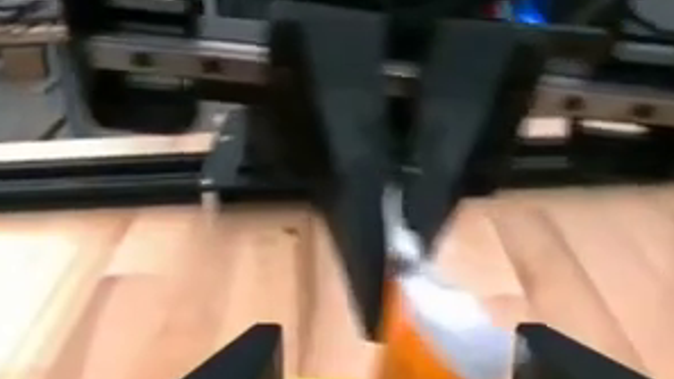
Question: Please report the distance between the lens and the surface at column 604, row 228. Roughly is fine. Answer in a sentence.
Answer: The depth is 53 centimeters.

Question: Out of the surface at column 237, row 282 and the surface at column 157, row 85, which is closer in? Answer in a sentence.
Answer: The surface at column 157, row 85 sits closer.

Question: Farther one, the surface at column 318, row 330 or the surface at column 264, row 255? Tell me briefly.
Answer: Probably the surface at column 264, row 255.

